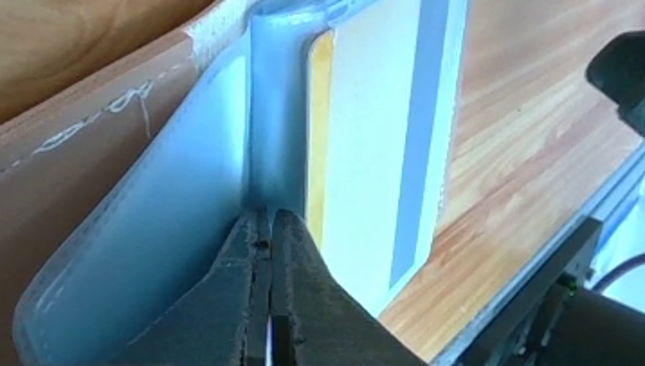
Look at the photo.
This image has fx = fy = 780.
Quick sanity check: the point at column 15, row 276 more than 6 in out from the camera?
No

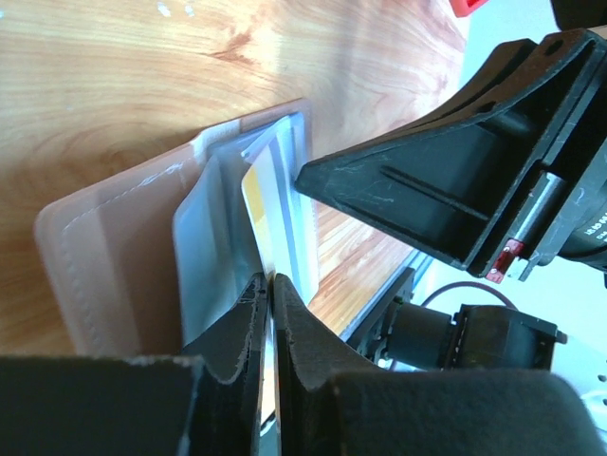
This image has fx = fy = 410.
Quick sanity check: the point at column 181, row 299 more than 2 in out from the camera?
Yes

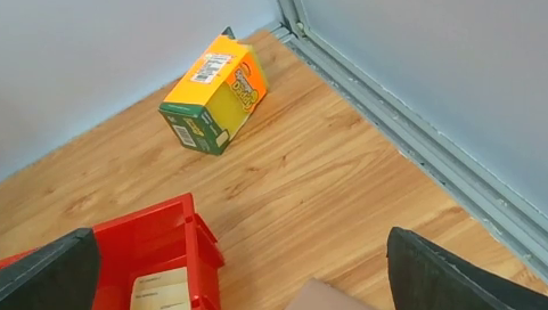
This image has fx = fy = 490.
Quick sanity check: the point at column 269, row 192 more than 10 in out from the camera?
Yes

